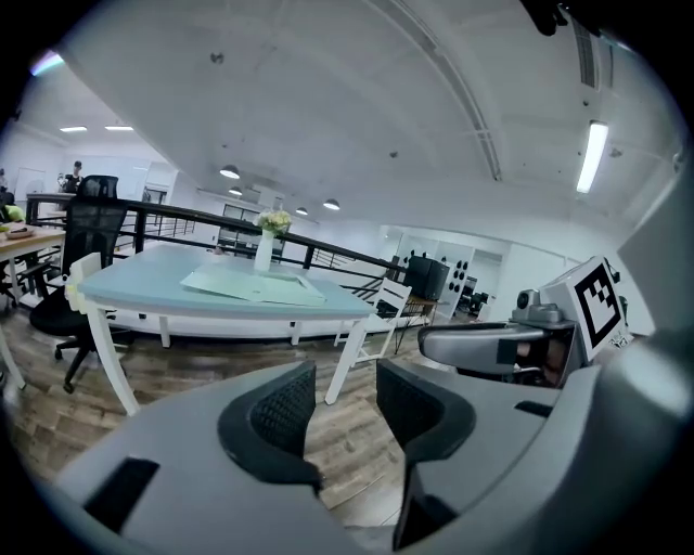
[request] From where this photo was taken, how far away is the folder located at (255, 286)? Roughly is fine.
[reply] About 62 centimetres.
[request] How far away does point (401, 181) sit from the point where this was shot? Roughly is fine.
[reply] About 388 centimetres.
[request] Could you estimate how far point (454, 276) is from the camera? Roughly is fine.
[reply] About 457 centimetres.
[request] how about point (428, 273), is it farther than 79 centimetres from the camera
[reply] Yep.
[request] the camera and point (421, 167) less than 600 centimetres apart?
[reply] Yep.
